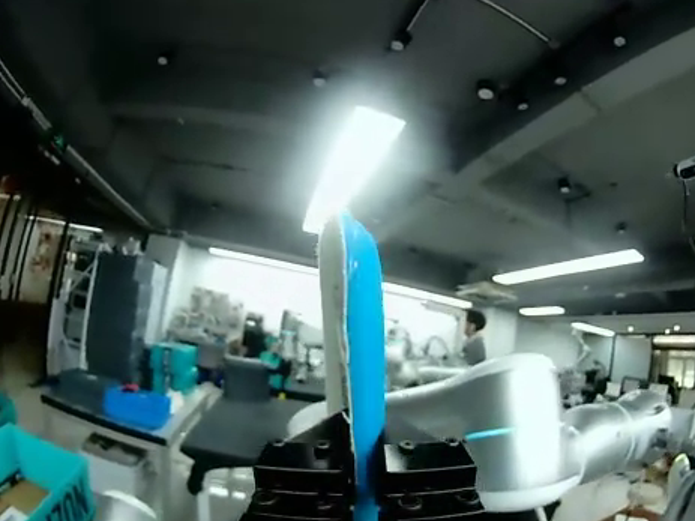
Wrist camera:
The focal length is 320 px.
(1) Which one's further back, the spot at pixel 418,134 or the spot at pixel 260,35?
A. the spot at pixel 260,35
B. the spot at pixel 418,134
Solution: B.
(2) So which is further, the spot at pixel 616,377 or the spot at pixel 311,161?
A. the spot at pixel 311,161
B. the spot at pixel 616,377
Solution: B.
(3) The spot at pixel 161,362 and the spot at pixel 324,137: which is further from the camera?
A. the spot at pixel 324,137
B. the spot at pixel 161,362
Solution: A.
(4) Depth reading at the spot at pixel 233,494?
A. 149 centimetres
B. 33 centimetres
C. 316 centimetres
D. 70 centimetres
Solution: A.
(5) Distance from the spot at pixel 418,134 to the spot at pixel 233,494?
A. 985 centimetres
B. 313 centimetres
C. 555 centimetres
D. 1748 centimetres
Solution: B.
